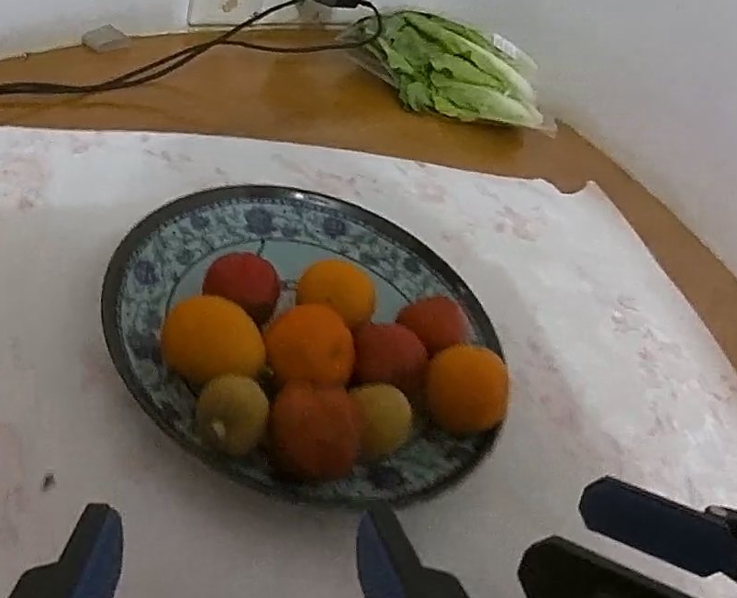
pixel (256,498) camera range (cm)	18.0
range offset pixel (17,35) behind pixel (554,459) (cm)	10.8
deeper object, pixel (78,176) vs pixel (106,466)	pixel (78,176)
deeper of pixel (592,119) and pixel (206,184)	pixel (592,119)
true distance pixel (78,176) to pixel (256,498) (cm)	20.5
